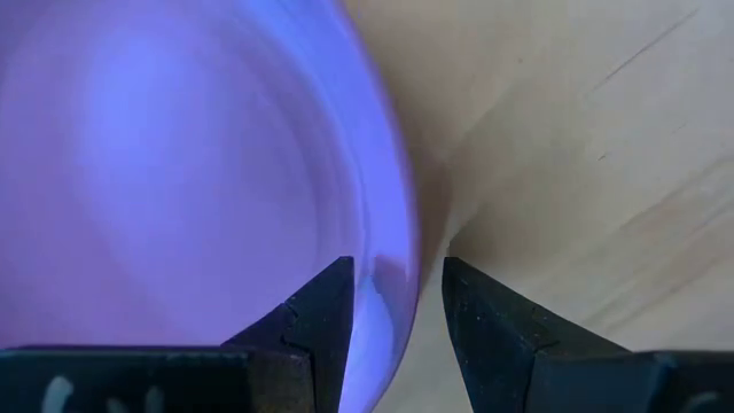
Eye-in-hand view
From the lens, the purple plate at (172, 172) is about five inches away.
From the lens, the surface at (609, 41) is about three inches away.
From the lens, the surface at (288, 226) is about five inches away.
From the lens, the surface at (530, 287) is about four inches away.
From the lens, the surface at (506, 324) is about three inches away.
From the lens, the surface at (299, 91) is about four inches away.
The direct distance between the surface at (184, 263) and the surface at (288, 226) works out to two inches.
